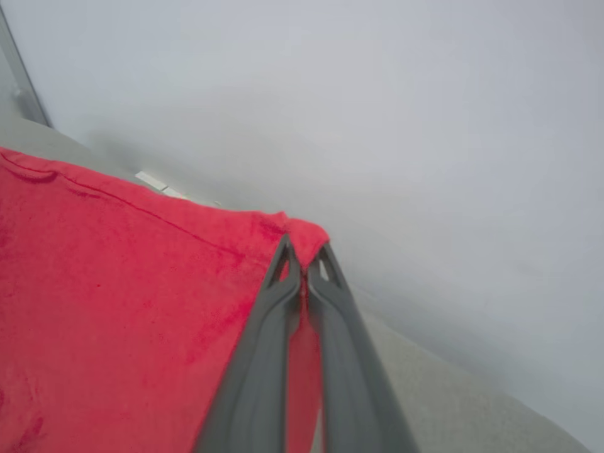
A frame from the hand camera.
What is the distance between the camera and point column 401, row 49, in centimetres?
34.8 cm.
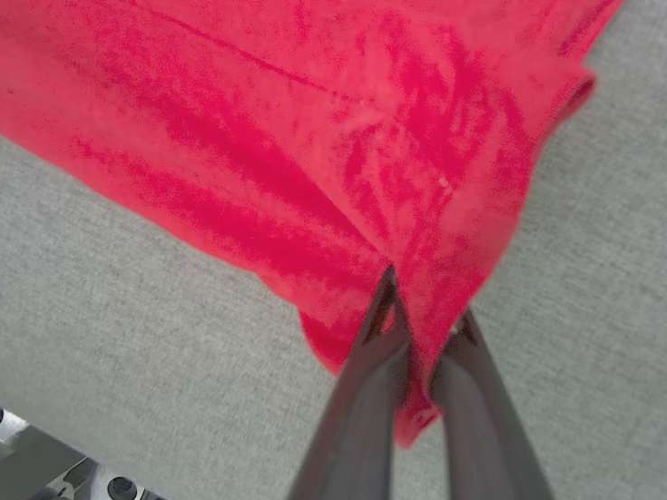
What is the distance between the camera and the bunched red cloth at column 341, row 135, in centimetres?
12.9 cm.
